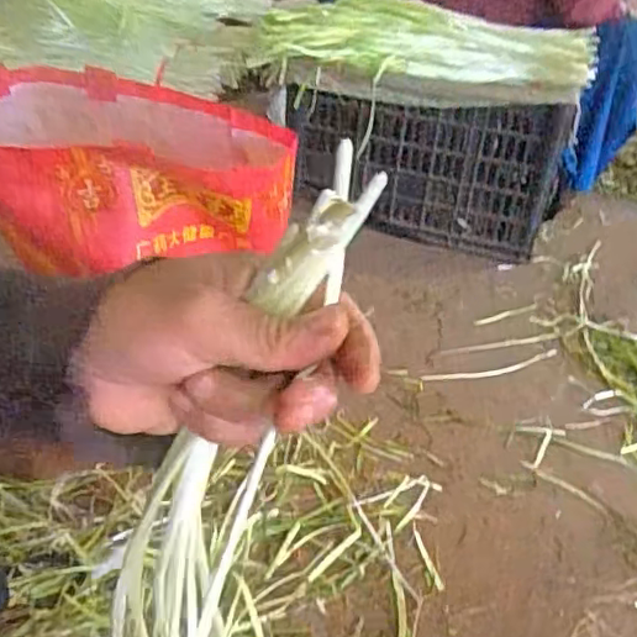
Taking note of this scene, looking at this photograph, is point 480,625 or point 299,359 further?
point 480,625

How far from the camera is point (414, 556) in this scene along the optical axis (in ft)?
2.39

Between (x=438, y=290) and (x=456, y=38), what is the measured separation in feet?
1.55

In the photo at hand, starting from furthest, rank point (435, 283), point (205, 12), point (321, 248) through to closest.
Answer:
1. point (205, 12)
2. point (435, 283)
3. point (321, 248)

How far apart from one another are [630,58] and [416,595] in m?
1.32

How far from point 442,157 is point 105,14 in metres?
0.73

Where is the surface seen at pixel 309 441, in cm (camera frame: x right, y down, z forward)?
(-1.1, 15.4, 85.9)

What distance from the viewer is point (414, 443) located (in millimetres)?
873

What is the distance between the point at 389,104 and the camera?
1292 millimetres

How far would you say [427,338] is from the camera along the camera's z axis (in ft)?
3.58

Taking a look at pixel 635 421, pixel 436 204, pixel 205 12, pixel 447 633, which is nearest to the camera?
pixel 447 633

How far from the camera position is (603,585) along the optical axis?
0.71 metres

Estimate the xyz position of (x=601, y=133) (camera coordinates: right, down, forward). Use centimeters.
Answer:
(63.2, -40.9, 157.8)

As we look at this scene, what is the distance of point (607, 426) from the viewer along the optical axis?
0.95 m

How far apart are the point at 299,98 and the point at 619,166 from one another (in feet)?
3.33

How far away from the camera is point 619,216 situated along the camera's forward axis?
5.453 ft

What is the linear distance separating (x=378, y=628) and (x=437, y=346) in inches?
20.31

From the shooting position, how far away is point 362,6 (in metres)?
1.35

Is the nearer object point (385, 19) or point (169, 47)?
point (385, 19)

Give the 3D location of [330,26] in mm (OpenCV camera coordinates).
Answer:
(22, -527, 1318)

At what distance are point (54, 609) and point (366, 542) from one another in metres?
0.31

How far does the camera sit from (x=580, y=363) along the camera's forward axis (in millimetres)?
1067

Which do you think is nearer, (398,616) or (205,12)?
(398,616)
